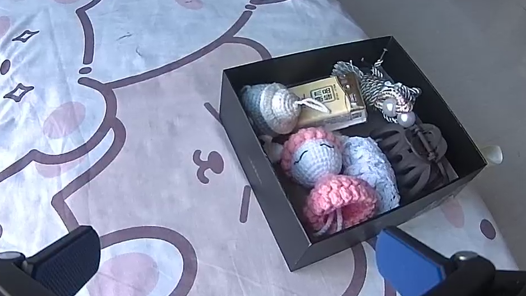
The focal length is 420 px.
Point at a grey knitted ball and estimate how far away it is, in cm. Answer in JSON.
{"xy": [267, 109], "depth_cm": 36.1}
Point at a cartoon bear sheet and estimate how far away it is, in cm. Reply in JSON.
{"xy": [13, 71], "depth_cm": 45.1}
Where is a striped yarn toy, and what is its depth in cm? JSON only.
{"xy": [384, 87], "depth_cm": 41.4}
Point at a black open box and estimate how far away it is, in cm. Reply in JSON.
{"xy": [271, 188], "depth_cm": 33.3}
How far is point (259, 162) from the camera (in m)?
0.345
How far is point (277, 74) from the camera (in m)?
0.409
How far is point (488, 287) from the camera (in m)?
0.081
